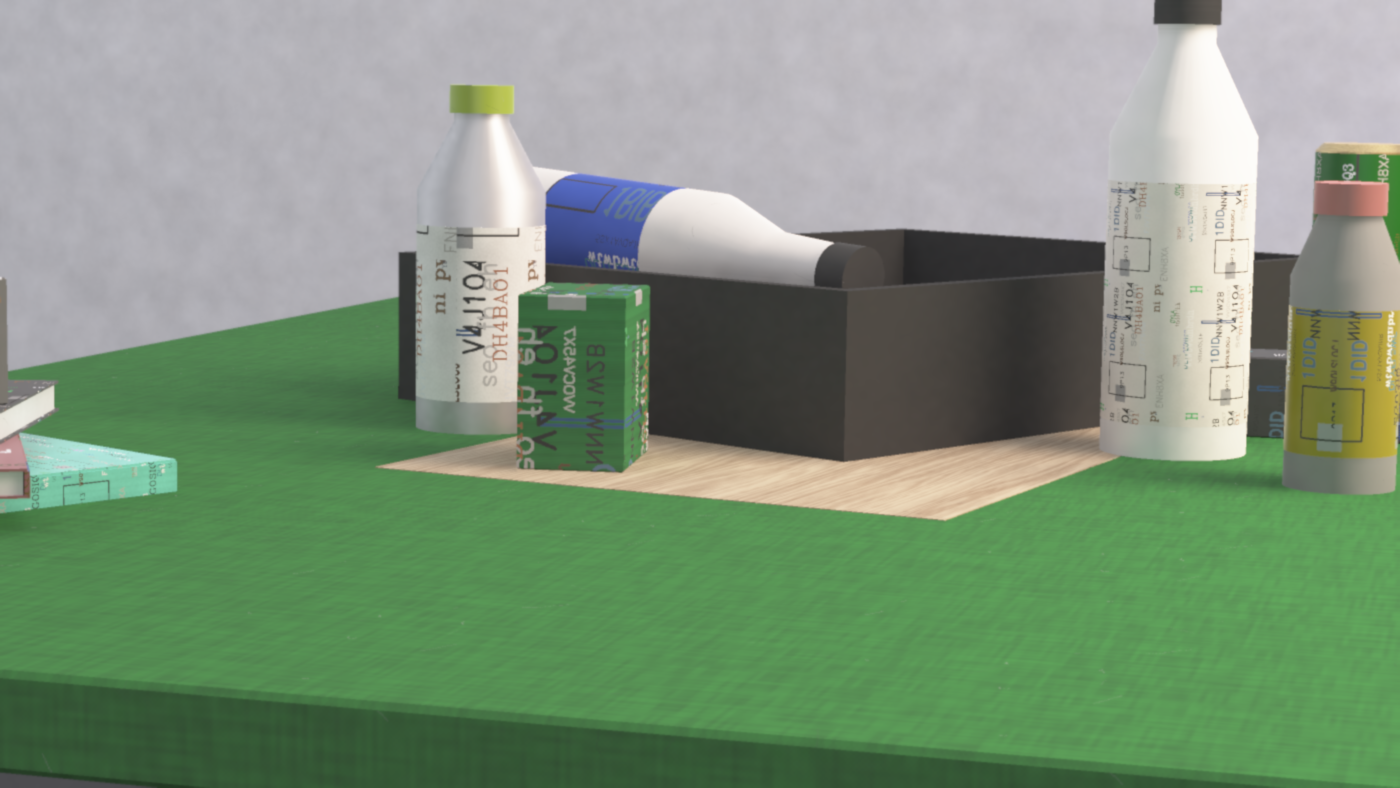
Prompt: How far does the camera sit from the box at pixel <582, 377> in m?
Response: 1.17m.

Prompt: How far are the box at pixel <582, 377> and the point at <1319, 689> from each other in m?
Response: 0.46m.

Prompt: Less than 0.9m from the camera: is that where the point at <1211, 165> is?
Response: No.

Prompt: Distance of the bottle at pixel <1179, 252> relative to the point at <1274, 314> in m?
Response: 0.25m.

